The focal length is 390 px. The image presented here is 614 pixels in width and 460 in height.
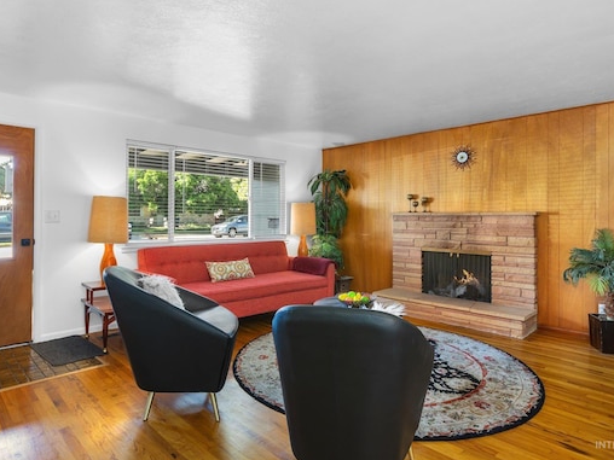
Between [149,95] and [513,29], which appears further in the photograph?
[149,95]

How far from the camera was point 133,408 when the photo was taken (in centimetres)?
251

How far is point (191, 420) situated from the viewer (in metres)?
2.38

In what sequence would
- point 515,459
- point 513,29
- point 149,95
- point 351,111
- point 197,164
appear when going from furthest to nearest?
point 197,164 > point 351,111 > point 149,95 > point 513,29 > point 515,459

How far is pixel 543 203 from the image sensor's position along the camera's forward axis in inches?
173

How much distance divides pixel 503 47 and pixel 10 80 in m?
3.84

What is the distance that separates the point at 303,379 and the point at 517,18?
2325mm

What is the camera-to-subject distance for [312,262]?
527 centimetres

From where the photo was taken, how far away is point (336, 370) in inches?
57.6

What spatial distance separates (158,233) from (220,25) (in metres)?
2.96

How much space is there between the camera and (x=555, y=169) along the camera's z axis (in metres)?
4.31

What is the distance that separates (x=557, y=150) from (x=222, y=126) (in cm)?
380

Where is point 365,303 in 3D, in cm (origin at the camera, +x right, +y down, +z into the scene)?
(46, 58, 310)

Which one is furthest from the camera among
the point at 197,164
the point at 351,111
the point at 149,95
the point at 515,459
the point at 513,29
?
the point at 197,164

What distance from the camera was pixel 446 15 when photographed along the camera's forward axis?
2.26 metres

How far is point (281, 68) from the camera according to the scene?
2.99m

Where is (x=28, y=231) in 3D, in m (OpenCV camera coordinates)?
(-2.71, 0.01, 3.75)

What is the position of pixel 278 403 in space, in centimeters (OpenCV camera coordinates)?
(-19, 115, 259)

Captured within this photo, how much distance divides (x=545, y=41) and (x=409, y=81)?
1.01 m

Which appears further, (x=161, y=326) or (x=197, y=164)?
(x=197, y=164)

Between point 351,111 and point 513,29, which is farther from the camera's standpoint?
point 351,111

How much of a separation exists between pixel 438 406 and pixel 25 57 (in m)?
3.71

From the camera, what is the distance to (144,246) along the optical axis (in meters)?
4.50
